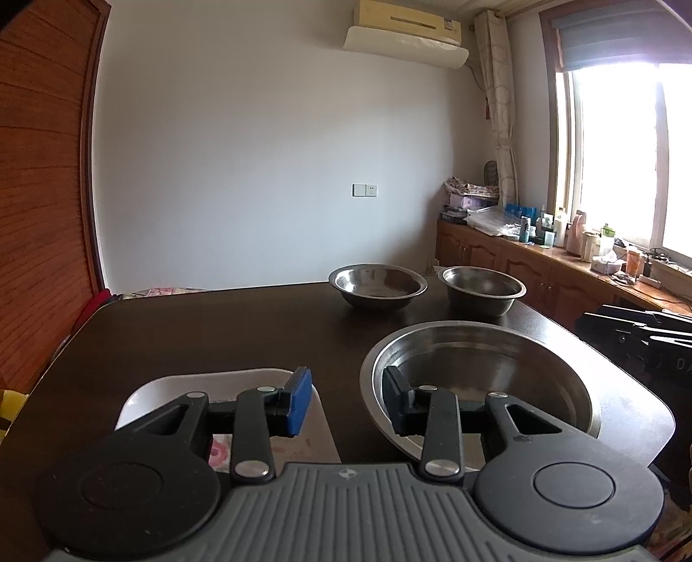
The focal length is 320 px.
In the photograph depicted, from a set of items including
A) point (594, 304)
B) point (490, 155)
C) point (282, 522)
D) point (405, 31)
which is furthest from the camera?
point (490, 155)

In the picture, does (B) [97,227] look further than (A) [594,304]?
Yes

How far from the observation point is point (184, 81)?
1.483 m

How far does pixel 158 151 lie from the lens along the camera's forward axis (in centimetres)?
161.0

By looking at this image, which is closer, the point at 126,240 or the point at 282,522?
the point at 282,522

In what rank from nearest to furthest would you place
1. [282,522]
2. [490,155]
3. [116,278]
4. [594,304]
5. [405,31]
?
[282,522] < [594,304] < [405,31] < [116,278] < [490,155]

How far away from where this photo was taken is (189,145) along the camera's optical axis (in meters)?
1.658

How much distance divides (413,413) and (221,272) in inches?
82.99

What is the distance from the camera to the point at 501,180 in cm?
184.8

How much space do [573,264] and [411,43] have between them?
1.636 metres

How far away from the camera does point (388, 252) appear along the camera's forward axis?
223.9 cm

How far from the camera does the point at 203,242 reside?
190.2 cm

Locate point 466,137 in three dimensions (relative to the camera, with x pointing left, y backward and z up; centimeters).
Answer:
(-83.9, -205.1, 120.1)

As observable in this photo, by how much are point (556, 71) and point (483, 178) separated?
1.041 metres

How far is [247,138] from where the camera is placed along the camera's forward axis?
1.746 meters

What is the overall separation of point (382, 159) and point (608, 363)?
198.1 centimetres

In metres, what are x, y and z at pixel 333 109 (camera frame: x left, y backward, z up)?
(0.118, -1.802, 1.221)

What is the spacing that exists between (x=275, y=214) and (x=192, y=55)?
49.80 inches

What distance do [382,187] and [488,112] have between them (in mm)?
1048

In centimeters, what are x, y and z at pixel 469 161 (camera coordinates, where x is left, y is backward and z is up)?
(-86.7, -212.2, 103.1)

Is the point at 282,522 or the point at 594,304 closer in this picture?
the point at 282,522

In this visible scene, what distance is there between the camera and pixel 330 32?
1579 mm

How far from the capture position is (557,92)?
4.382 ft
